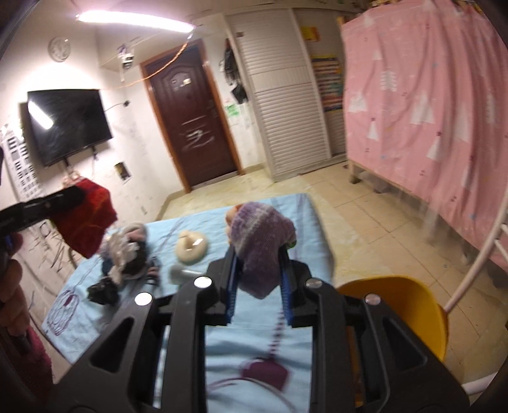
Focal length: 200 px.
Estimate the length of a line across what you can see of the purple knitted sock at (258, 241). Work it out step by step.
True size ≈ 5.1 cm
Edges: (242, 289), (272, 206)
Size in the image = √((272 - 242)² + (289 - 206)²) = 88 px
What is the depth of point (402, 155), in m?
1.00
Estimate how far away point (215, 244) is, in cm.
30.4
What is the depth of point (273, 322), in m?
0.17
